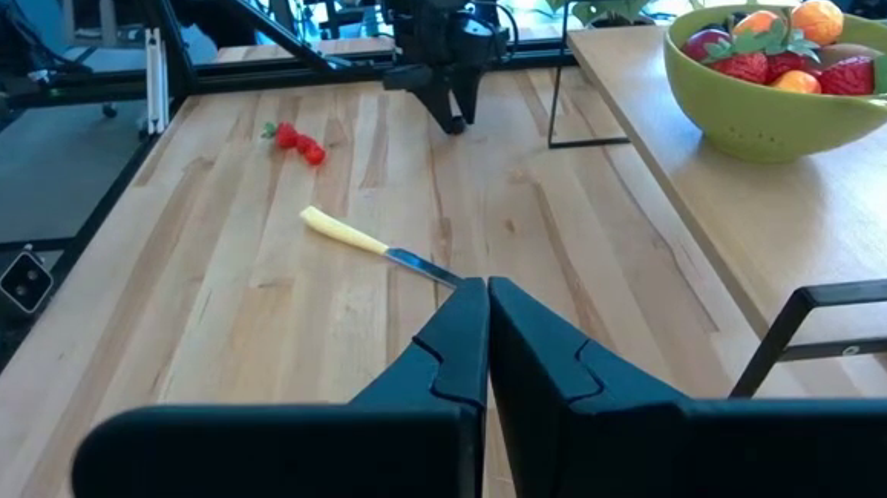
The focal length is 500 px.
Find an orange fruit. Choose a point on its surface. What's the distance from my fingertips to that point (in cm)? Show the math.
Where the fingertips would meet: pixel (495, 305), depth ~ 10.9 cm
Orange fruit: pixel (815, 16), depth ~ 29.1 cm
Ahead = object depth - fingertip depth = 29.1 - 10.9 = 18.2 cm
Right of the fingertips ~ 20.7 cm
Down from the fingertips ~ -13.9 cm
Distance = sqrt(ahead**2 + right**2 + down**2) = sqrt(18.2**2 + 20.7**2 + (-13.9)**2) = 30.9 cm
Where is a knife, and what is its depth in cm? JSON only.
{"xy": [330, 227], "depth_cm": 51.1}
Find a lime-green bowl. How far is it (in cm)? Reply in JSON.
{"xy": [768, 124], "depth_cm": 29.2}
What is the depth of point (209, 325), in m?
0.433
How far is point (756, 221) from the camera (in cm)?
29.7
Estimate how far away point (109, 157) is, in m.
0.682
